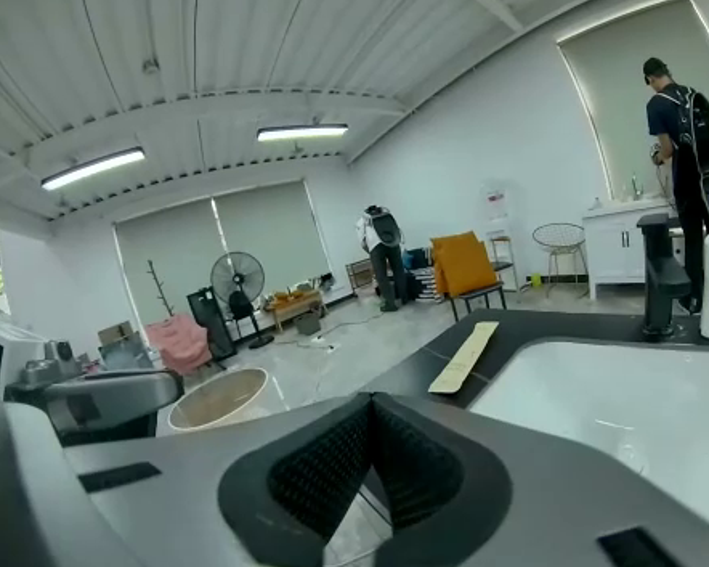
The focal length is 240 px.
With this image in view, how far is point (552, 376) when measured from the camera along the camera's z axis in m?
0.304

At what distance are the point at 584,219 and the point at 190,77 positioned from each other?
3.703 m

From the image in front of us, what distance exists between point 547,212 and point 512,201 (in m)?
0.440

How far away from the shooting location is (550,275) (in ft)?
7.414

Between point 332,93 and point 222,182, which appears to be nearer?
point 332,93

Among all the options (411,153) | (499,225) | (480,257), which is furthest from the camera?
(411,153)

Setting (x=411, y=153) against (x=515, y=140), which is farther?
(x=411, y=153)

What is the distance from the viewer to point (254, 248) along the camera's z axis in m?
4.159

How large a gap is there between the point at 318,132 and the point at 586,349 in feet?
10.959

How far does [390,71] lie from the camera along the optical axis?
231.7 cm

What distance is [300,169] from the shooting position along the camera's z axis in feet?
14.403

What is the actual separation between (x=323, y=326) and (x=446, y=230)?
7.646 ft

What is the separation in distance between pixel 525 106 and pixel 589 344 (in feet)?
9.650

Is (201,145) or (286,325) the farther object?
(286,325)

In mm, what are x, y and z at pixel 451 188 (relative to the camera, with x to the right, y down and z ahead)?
(1351, -1327, 3087)

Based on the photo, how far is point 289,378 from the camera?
229.4cm

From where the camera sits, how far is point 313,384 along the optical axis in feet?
6.793

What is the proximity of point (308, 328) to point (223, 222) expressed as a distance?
2.391m

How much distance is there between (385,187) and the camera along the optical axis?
417.7cm

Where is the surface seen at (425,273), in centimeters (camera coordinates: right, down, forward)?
(97.3, -12.8, 320.9)

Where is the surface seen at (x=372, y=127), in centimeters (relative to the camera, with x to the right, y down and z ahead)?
(29.3, -272.2, 376.7)

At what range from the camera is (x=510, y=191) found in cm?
240.1

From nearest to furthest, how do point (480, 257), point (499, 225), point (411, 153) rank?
point (480, 257) → point (499, 225) → point (411, 153)
